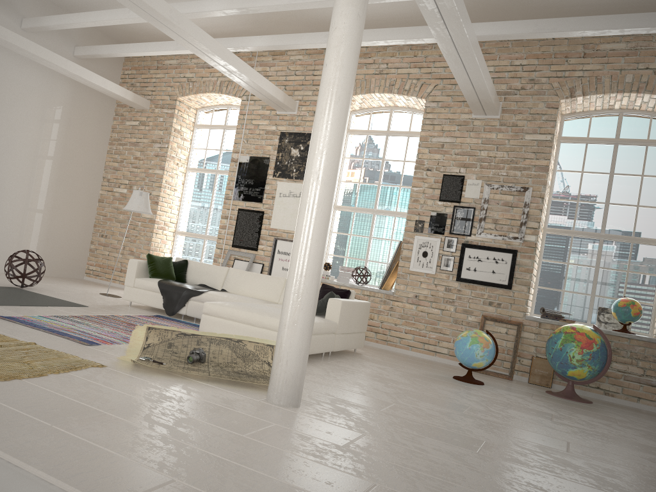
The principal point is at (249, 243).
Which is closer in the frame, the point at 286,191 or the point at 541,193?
the point at 541,193

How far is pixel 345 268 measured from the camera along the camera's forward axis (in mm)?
9090

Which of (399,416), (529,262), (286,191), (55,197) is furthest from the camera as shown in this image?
(55,197)

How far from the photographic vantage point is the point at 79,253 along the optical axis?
1127cm

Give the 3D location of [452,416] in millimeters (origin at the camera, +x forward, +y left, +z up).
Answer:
(4511, -1606, -1367)

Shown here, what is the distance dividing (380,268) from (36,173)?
20.4ft

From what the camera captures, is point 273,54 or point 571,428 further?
point 273,54

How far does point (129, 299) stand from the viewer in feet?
26.5

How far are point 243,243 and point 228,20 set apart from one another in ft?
12.1

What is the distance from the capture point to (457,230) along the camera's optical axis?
7986 millimetres

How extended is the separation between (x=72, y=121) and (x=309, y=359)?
22.9 feet

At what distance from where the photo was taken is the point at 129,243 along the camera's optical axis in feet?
36.0

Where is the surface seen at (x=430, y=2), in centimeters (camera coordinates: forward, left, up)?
(513, -162, 216)

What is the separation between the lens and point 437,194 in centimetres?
820

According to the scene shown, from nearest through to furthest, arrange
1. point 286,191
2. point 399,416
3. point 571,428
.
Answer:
point 399,416 → point 571,428 → point 286,191

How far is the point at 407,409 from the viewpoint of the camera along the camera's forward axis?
14.7 ft

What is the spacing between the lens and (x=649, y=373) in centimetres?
674

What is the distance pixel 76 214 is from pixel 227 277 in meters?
4.28

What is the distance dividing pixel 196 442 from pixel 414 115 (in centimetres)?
763

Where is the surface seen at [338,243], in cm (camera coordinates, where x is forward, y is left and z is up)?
(960, -150, 0)

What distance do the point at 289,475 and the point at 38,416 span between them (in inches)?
49.8

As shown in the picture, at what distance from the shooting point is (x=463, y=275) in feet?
25.9

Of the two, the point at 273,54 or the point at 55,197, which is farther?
the point at 55,197
